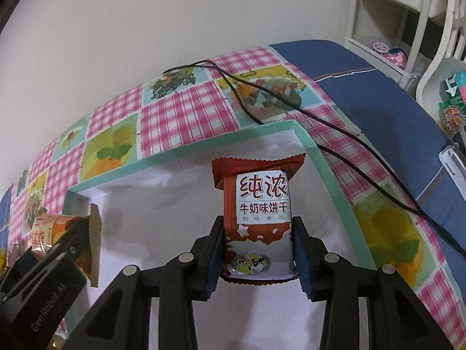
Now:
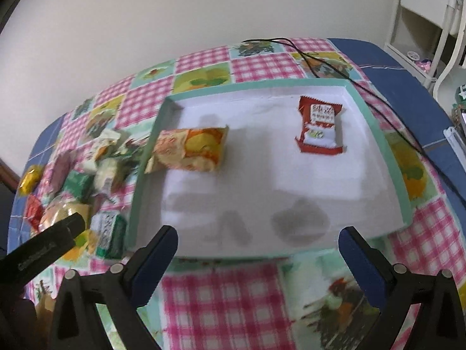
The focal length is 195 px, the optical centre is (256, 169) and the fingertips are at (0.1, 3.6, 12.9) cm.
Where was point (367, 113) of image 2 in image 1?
[326, 174]
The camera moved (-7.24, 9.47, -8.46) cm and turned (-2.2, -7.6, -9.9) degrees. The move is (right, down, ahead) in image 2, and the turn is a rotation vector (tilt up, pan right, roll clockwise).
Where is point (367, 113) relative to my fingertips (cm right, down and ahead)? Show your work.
Match in image 1: (326, 174)
Lens distortion: too large to triangulate
Depth by eye ≈ 22.9 cm
Right of the camera ≈ 15.2 cm
Down from the camera ≈ -7.7 cm
From the fingertips = (right, down, depth) - fingertips = (15.2, -7.7, 22.9) - (0.1, 3.6, 12.9) = (15.1, -11.3, 10.0) cm
Between the fingers? no
